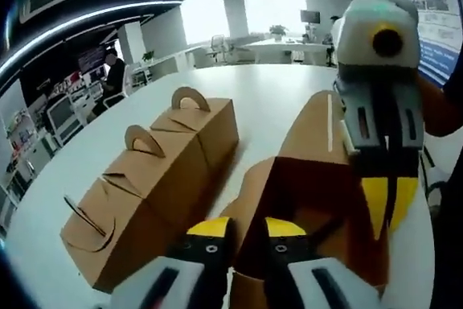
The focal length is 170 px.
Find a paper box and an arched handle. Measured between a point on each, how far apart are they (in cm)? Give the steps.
Paper box: pixel (211, 121), depth ~ 21.6 cm
Arched handle: pixel (134, 141), depth ~ 16.8 cm
Gap across the image ~ 8.8 cm
Depth gap = 21.6 - 16.8 = 4.8 cm
Total distance = sqrt(gap across the image**2 + depth gap**2) = sqrt(8.8**2 + 4.8**2) = 10.0 cm
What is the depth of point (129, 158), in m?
0.162
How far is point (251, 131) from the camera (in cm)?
32.7
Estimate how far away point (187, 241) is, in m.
0.075
